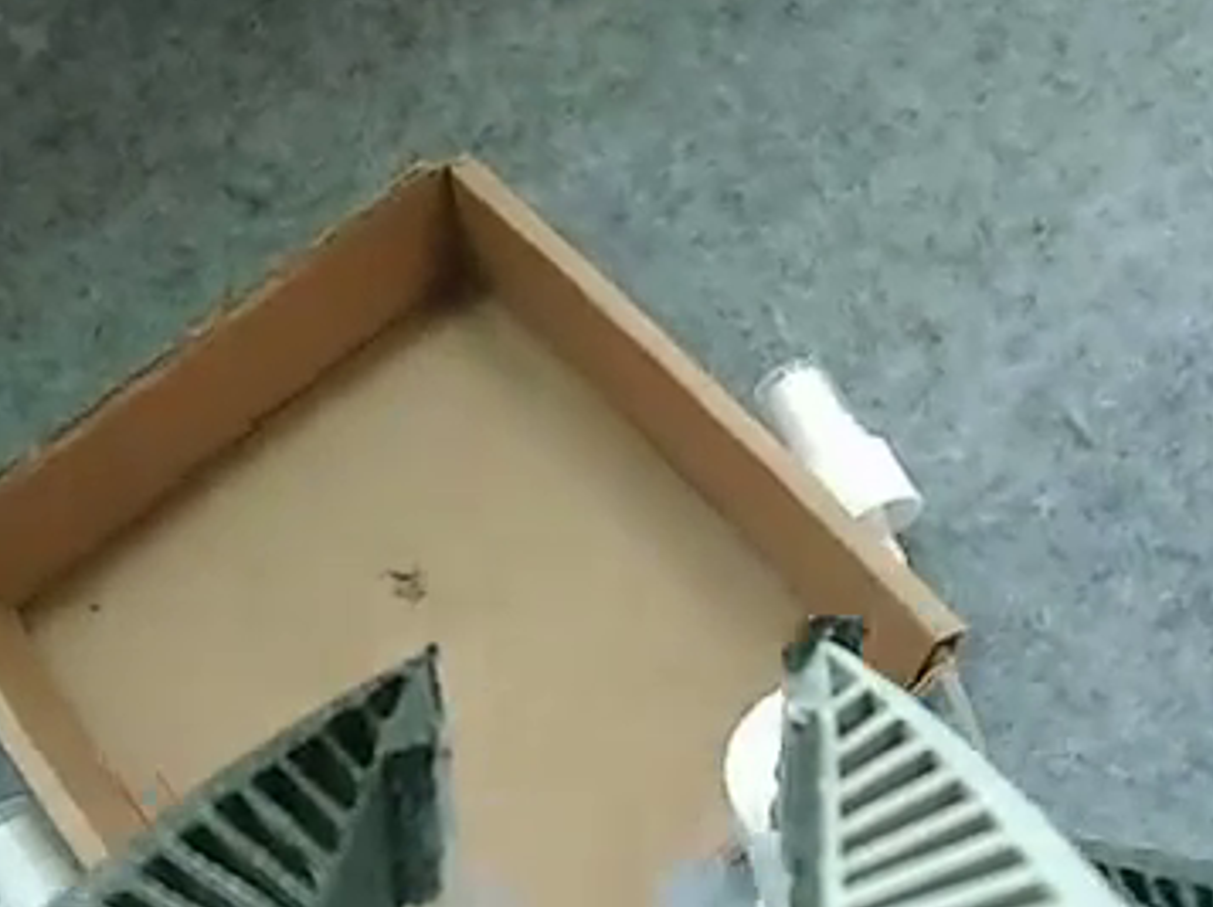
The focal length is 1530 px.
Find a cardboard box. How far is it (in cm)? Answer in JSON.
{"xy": [433, 443], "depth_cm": 35.7}
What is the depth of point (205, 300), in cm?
38.3
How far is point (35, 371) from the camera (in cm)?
38.2
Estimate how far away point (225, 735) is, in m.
0.335
